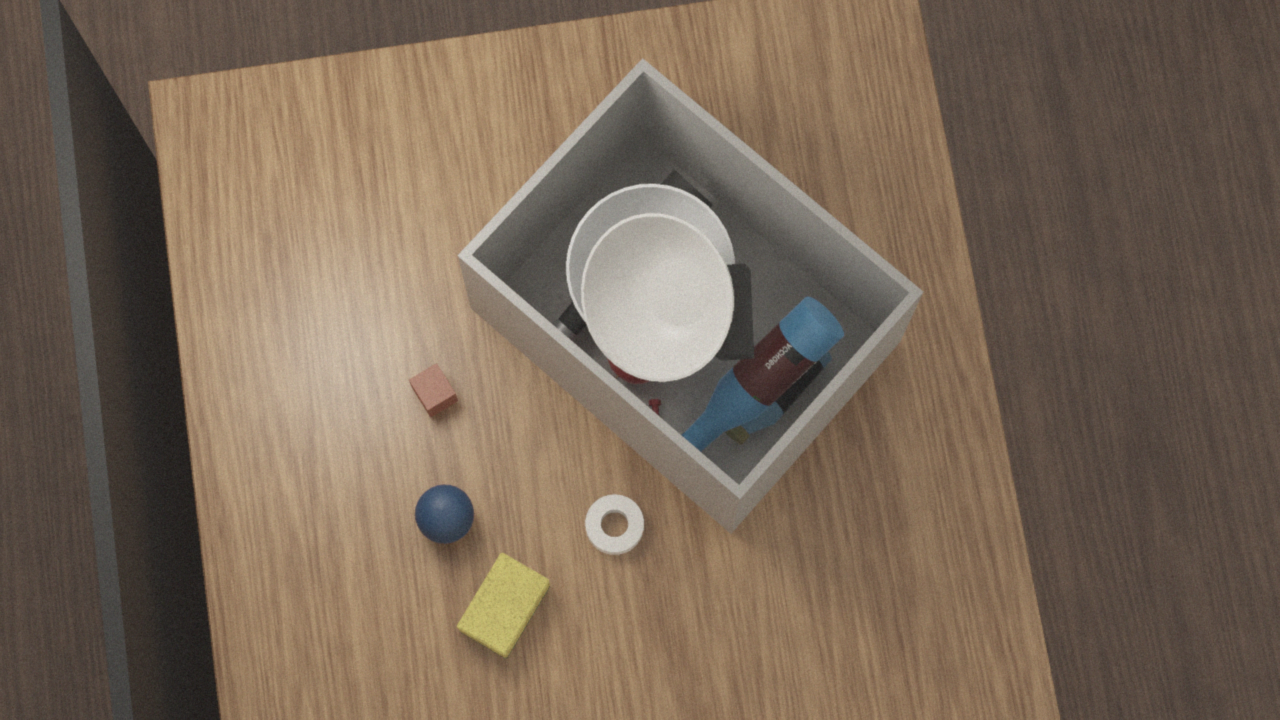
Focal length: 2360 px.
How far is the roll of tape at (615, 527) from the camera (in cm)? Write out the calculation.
Actual span ~ 6.7 cm
Edge pixels: (615, 495), (615, 554)
Span in the image = 554 - 495 = 59 px
Distance from the camera = focal length * actual span / span in the image = 2360 * 6.7 / 59 = 268.0 cm
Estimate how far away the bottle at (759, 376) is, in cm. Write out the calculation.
Actual span ~ 5.8 cm
Edge pixels: (742, 359), (778, 397)
Span in the image = sqrt((778 - 742)**2 + (397 - 359)**2) = 52 px
Distance from the camera = focal length * actual span / span in the image = 2360 * 5.8 / 52 = 263.2 cm
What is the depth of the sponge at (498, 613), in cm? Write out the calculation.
Actual span ~ 9.8 cm
Edge pixels: (481, 643), (527, 567)
Span in the image = sqrt((527 - 481)**2 + (643 - 567)**2) = 89 px
Distance from the camera = focal length * actual span / span in the image = 2360 * 9.8 / 89 = 259.9 cm
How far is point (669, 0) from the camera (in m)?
3.672
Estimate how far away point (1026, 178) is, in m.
3.606
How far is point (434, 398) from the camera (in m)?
2.675
